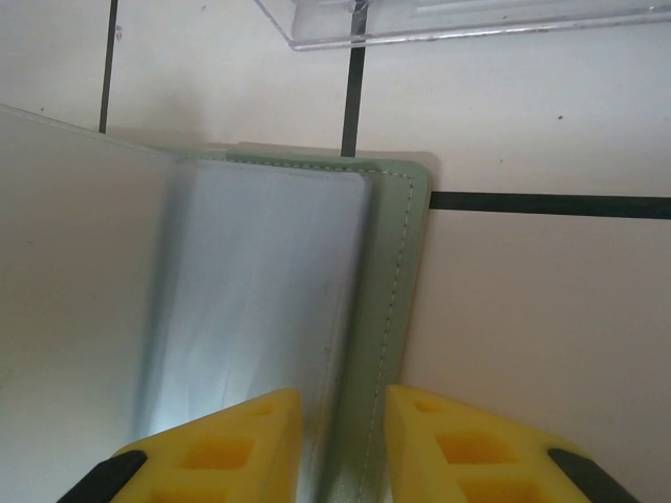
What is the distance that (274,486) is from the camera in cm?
6.2

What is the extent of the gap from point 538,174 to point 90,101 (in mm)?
153

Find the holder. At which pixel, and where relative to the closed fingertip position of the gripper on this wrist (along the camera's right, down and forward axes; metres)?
(398, 293), offset (0.012, -0.026, -0.003)

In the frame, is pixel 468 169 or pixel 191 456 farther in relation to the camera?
pixel 468 169

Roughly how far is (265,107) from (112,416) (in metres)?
0.093

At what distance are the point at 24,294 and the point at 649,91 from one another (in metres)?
0.128

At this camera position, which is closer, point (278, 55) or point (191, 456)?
point (191, 456)

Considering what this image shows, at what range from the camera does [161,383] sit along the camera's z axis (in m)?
0.114

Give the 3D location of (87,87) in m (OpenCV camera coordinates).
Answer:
(-0.091, -0.062, 0.151)

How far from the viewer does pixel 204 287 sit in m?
0.109

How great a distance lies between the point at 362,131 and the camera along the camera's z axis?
0.326 feet

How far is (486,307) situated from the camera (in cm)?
8.5

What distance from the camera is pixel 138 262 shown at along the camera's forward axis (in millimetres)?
110

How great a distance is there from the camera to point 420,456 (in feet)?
0.202

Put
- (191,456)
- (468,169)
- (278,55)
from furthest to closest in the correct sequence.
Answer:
(278,55) → (468,169) → (191,456)

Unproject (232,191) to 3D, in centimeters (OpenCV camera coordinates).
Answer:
(-2.7, -1.7, 10.8)

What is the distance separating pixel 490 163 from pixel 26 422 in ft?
0.379

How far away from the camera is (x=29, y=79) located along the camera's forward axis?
0.170 metres
